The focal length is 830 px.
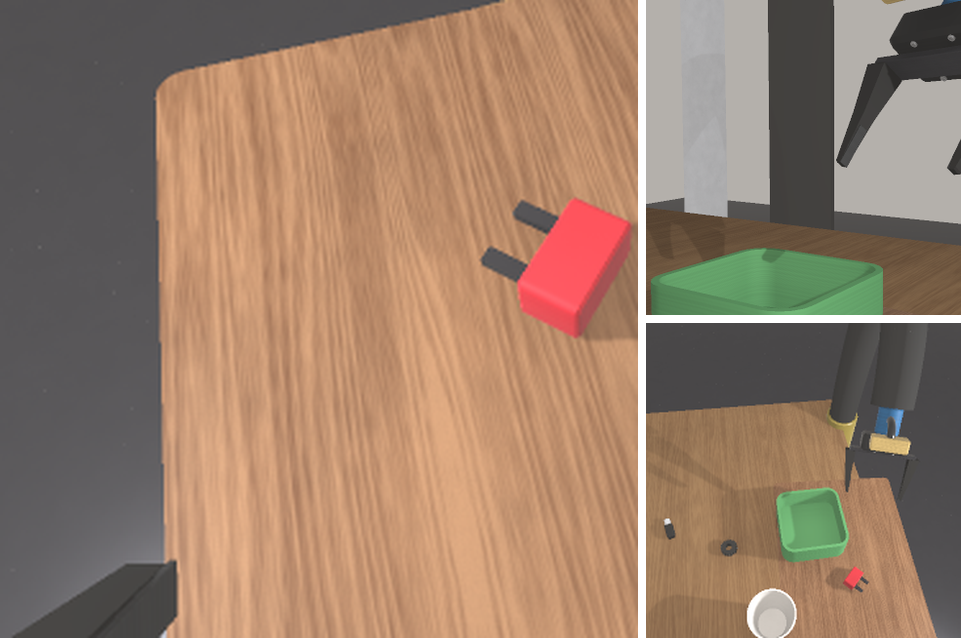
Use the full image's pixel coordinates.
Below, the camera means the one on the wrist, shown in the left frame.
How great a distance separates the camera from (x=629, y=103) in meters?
0.310

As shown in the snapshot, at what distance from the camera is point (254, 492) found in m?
0.285

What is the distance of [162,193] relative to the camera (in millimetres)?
349

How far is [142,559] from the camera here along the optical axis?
1.107 metres

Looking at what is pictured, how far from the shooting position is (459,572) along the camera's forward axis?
256mm

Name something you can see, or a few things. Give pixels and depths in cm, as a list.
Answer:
- charger [567, 262]: 26.3 cm

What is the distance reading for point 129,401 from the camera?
120.5cm
